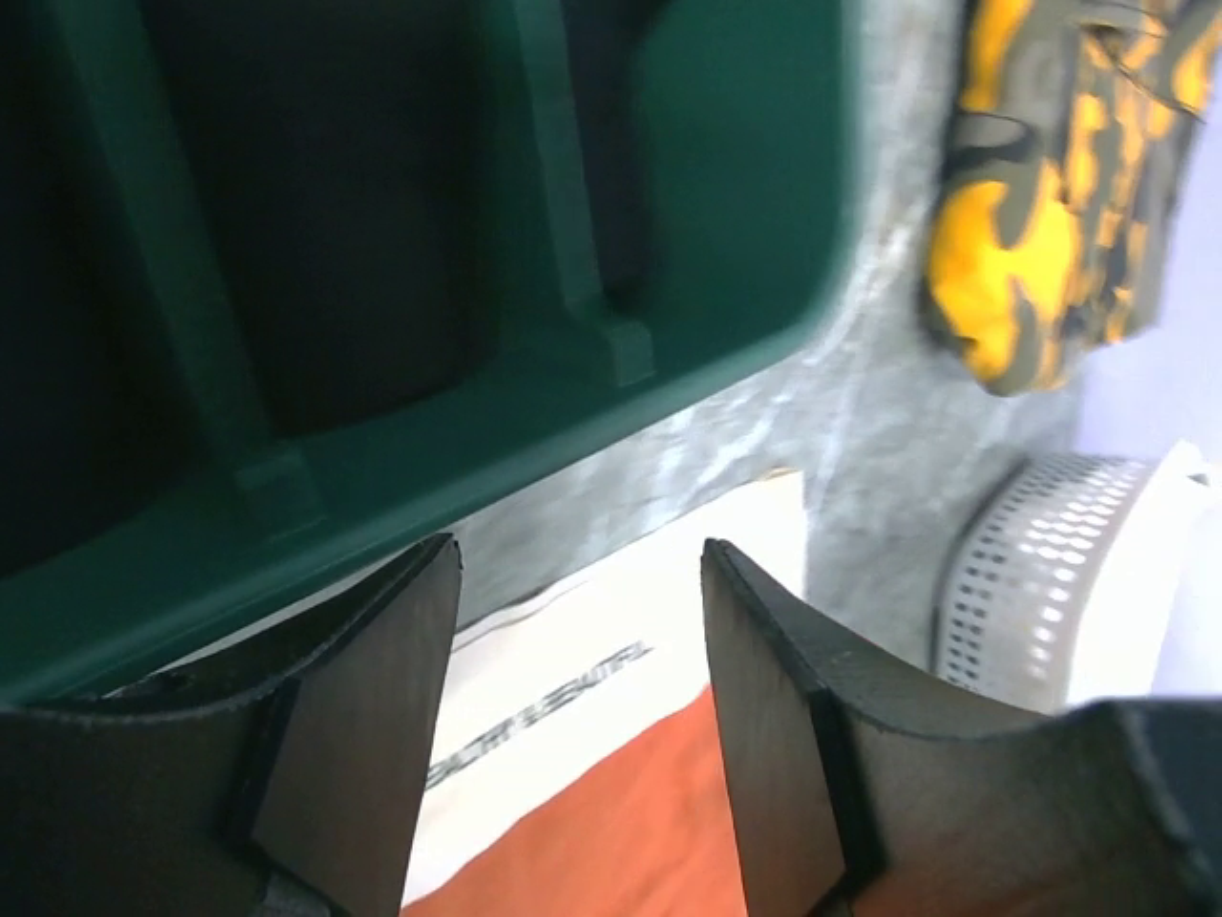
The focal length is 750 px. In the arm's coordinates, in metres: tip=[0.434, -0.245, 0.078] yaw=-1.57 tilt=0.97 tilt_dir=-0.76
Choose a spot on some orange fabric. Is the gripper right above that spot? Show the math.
Orange fabric: pixel (634, 841)
Going straight down, the gripper lands at: (415, 489)
Error right in the image ~ 0.092 m
Error up in the image ~ -0.165 m
Image right, in the arm's axes = (cos(yaw), sin(yaw)) = (cos(-1.57), sin(-1.57)) = (0.001, -1.000)
Image up, in the arm's axes = (-sin(yaw), cos(yaw)) = (1.000, 0.001)
Move = error right * image right + error up * image up = 0.092 * (0.001, -1.000) + (-0.165) * (1.000, 0.001) = (-0.165, -0.092) m
Goal = tip + move = (0.434, -0.245) + (-0.165, -0.092) = (0.269, -0.337) m
Distance to move = sqrt((-0.165)**2 + (-0.092)**2) = 0.189 m
Lined up (within 0.02 m)? 0.189 >= 0.02, so no
